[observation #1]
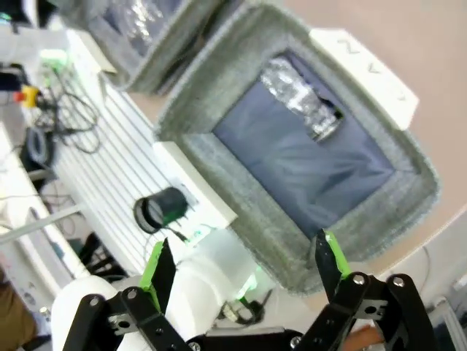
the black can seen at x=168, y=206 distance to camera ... 21.7 inches.
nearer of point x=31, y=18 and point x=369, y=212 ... Point x=369, y=212.
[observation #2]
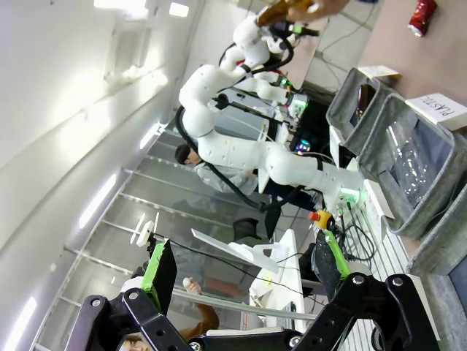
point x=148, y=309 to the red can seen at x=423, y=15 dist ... 33.7 inches.
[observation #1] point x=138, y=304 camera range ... 3.5 inches.
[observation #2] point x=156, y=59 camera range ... 149.3 inches.
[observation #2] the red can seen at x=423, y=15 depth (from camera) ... 19.4 inches.
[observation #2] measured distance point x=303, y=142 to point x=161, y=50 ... 122.2 inches.
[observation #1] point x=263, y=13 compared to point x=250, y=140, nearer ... Point x=263, y=13.
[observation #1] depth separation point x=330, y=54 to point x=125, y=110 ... 15.3 inches.
